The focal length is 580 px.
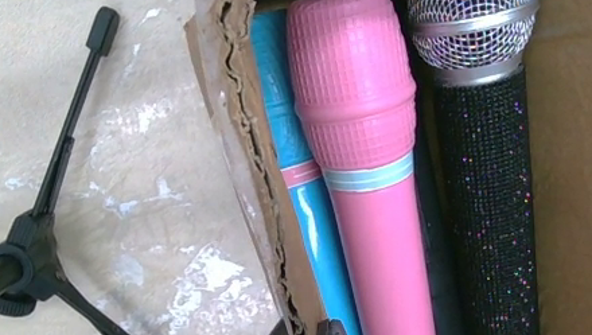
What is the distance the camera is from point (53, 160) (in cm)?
29.6

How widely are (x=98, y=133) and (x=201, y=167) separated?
0.176ft

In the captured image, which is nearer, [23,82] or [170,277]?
[23,82]

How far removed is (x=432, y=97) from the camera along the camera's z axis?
24.7 centimetres

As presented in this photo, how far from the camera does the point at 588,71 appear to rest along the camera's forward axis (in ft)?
0.692

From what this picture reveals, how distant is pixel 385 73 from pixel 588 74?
3.10 inches

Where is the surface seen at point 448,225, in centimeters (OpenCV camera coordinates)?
(7.1, 2.7, 26.4)

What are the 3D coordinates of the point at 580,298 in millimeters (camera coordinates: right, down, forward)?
(128, 58, 247)

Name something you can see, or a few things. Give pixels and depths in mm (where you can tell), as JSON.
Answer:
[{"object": "small black tripod", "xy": [23, 268], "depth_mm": 274}, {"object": "light blue mic", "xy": [304, 214]}]

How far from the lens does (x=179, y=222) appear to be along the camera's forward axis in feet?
1.041

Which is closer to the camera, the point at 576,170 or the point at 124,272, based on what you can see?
the point at 576,170

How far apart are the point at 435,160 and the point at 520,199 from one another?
4.2 cm

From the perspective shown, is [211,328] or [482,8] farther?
[211,328]

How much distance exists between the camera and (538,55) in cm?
23.1

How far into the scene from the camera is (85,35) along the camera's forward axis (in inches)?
11.79

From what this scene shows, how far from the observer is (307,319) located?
12.3cm

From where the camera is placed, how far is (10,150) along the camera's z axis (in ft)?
1.009

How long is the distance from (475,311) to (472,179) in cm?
6.8
